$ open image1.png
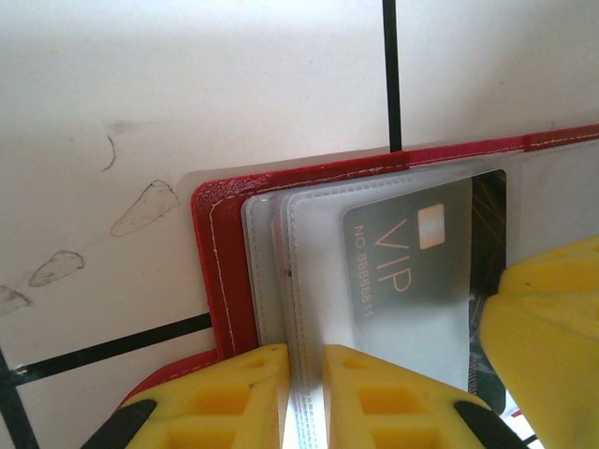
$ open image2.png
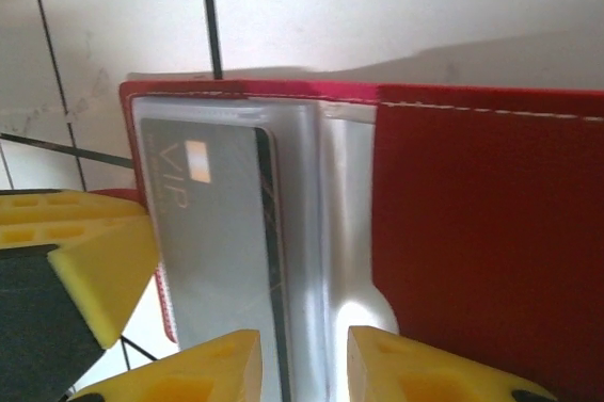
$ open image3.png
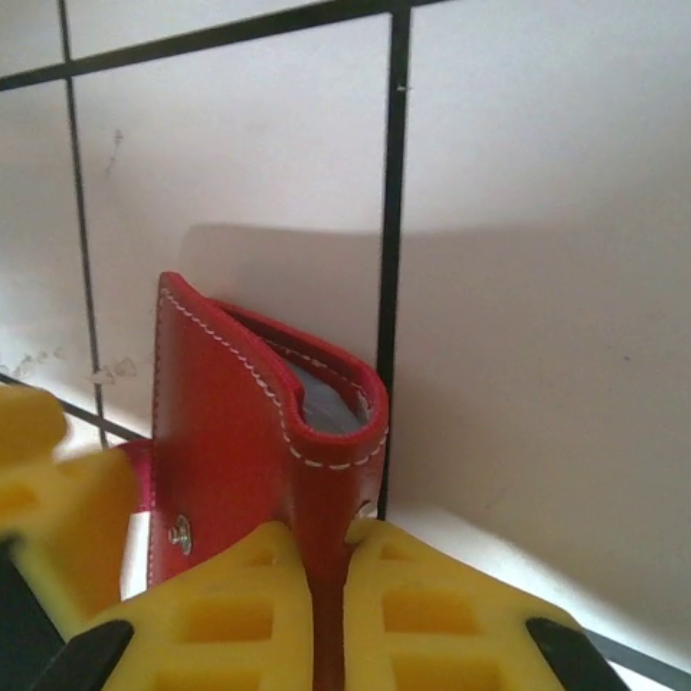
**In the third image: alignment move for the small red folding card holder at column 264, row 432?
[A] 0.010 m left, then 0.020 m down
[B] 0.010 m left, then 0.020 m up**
[B] 0.010 m left, then 0.020 m up

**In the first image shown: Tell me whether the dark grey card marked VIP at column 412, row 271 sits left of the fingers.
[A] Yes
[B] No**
[B] No

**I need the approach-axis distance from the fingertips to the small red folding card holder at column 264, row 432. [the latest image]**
0.008 m

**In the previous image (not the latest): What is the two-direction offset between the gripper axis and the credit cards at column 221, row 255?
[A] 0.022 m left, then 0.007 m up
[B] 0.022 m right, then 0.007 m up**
[A] 0.022 m left, then 0.007 m up

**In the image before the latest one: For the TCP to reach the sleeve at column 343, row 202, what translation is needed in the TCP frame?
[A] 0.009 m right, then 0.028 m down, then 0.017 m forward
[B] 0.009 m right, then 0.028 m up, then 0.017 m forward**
[B] 0.009 m right, then 0.028 m up, then 0.017 m forward

